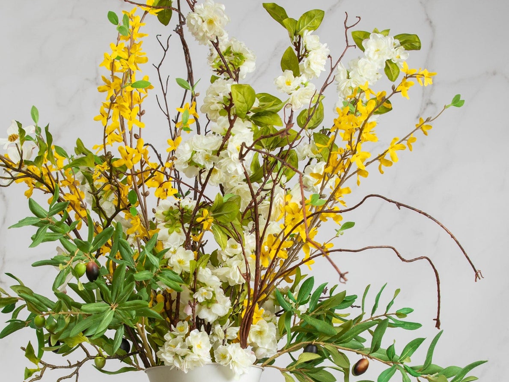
### Range to the vase rim?
Options: 602 cm | 1094 cm | 331 cm | 182 cm
182 cm

### Report the depth value at the floral arrangement at x=212, y=207.
Options: 258 cm | 179 cm | 124 cm
179 cm

### Depth reading at the spot at pixel x=130, y=211?
Options: 343 cm | 99 cm | 185 cm
185 cm

### Estimate the camera's range to the spot at pixel x=252, y=114.
Options: 365 cm | 178 cm | 1540 cm | 750 cm
178 cm

### How distant is the vase rim at x=201, y=367 from the floral arrangement at x=212, y=207?
Options: 6 cm | 44 cm | 11 cm | 23 cm
23 cm

### For this image, is the spot at pixel x=174, y=216 less than 100 cm away from the camera?
Options: Yes | No
No

